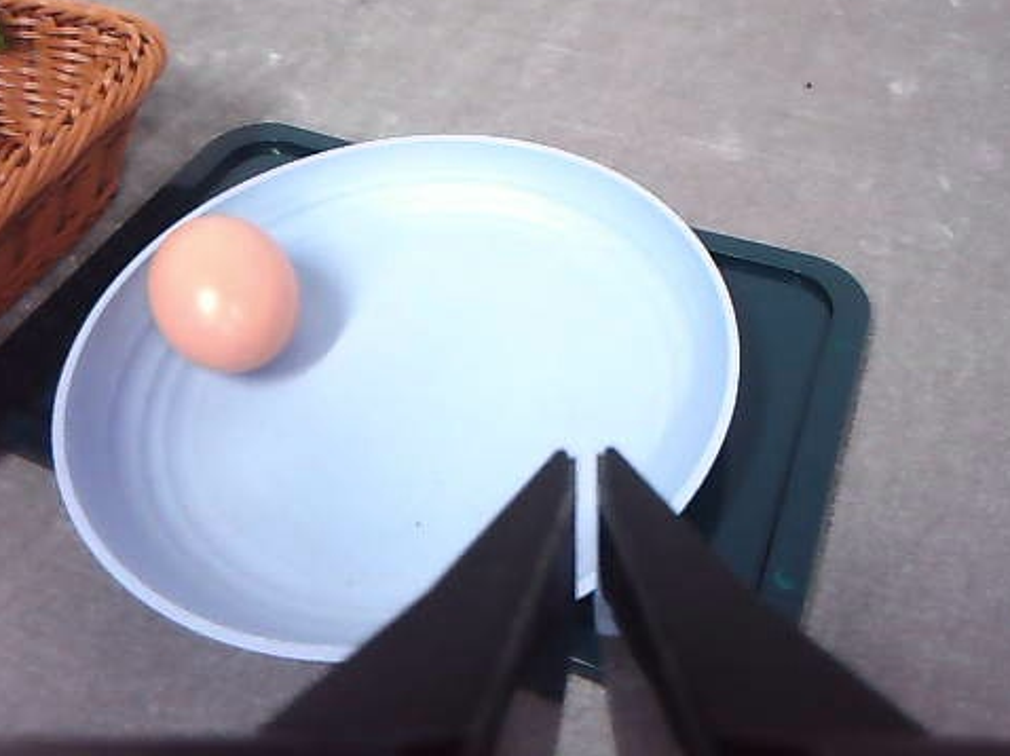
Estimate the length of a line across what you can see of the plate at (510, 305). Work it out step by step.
Actual span ≈ 19.2 cm
Edge pixels: (59, 478), (731, 300)
Span in the image = √((731 − 59)² + (478 − 300)²) = 695 px
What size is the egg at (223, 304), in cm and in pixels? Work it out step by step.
Actual span ≈ 4.9 cm
Edge pixels: (223, 216), (223, 370)
Span in the image = 370 − 216 = 154 px
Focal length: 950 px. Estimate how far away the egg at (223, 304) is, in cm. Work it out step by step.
Depth = focal length × actual span ÷ span in the image = 950 × 4.9 ÷ 154 = 30.2 cm
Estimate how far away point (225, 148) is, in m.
0.384
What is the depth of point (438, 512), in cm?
27.0
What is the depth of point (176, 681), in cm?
24.6
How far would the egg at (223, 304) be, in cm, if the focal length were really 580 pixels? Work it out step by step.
Depth = focal length × actual span ÷ span in the image = 580 × 4.9 ÷ 154 = 18.5 cm
